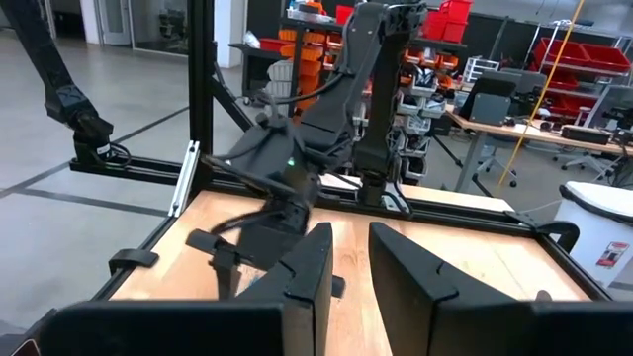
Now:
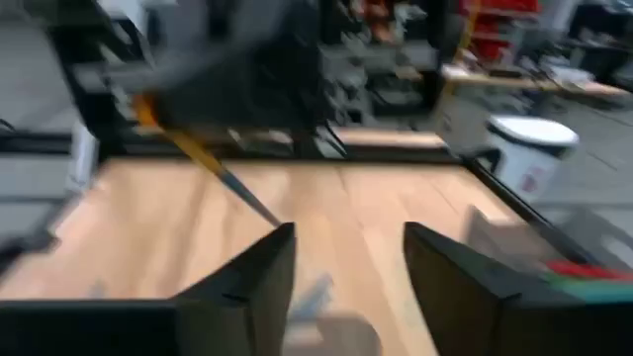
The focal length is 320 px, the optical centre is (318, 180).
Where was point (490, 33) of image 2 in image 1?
[570, 90]
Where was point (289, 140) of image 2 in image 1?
[355, 189]
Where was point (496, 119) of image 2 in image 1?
[570, 183]
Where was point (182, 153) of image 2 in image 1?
[259, 190]
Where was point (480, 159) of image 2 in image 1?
[551, 234]
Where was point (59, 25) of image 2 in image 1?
moved
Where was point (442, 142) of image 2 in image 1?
[509, 208]
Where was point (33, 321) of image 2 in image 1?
on the gripper
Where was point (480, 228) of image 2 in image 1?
hidden
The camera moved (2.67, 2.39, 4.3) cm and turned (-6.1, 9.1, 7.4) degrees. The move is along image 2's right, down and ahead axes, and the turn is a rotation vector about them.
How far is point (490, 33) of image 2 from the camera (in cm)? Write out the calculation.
Match in image 1: (570, 90)
Lens distortion: small
With the camera's turn undone = (570, 90) rotated by (6.1, -9.1, -7.4) degrees = (490, 36)
Parallax in y = 36 - 33 = 3 px, too small to triangulate
Depth by eye ≈ 416.9 cm
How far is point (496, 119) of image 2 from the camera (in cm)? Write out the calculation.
Match in image 1: (570, 183)
Lens distortion: small
With the camera's turn undone = (570, 183) rotated by (6.1, -9.1, -7.4) degrees = (495, 124)
Parallax in y = 124 - 119 = 5 px, too small to triangulate
Depth by eye ≈ 193.8 cm
